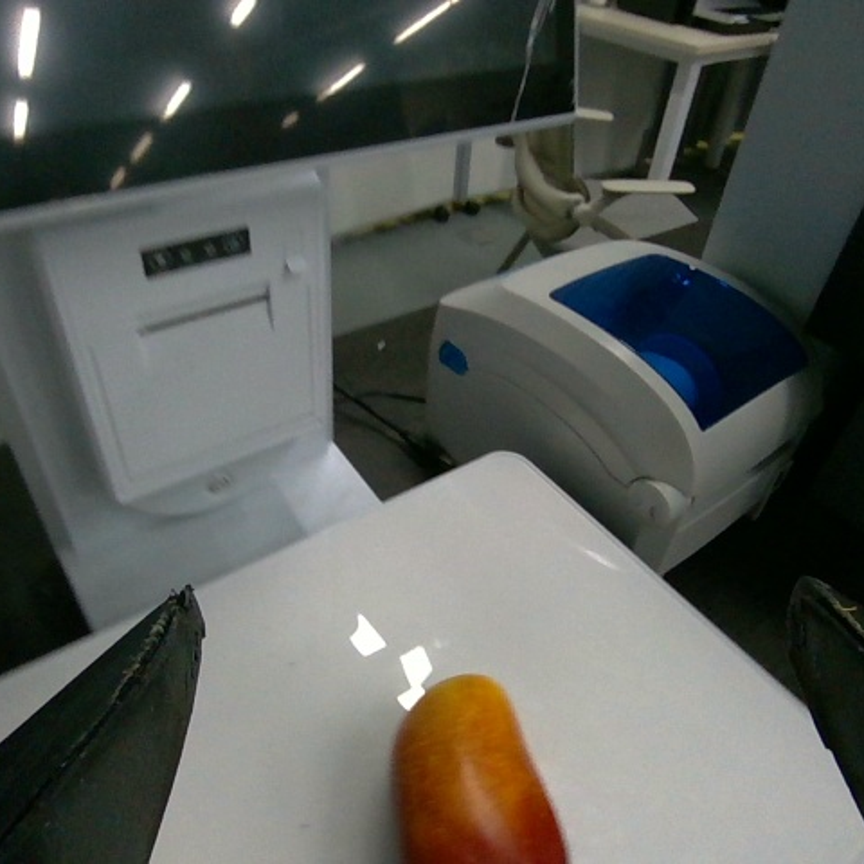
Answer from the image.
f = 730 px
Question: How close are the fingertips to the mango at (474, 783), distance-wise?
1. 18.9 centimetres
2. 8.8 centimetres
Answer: 1

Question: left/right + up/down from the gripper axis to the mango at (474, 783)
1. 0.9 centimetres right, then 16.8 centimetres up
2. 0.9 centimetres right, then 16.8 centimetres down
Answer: 2

